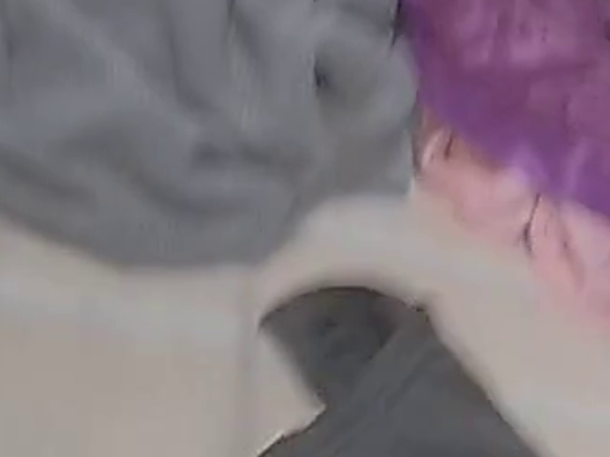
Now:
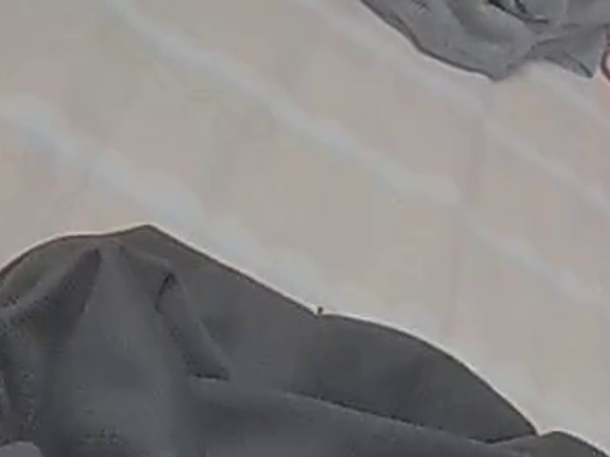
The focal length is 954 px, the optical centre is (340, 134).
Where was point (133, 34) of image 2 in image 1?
out of view
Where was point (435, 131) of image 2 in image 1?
[165, 401]
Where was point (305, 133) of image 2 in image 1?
out of view
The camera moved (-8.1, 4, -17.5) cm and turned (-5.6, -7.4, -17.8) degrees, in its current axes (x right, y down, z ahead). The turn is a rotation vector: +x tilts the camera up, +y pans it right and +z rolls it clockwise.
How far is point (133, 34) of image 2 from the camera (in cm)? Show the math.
Match in image 1: out of view, so can't triangulate
Depth ≈ 38.2 cm
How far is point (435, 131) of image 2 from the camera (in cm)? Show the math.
Match in image 1: (165, 401)
Lens distortion: too large to triangulate
Depth ≈ 46.7 cm
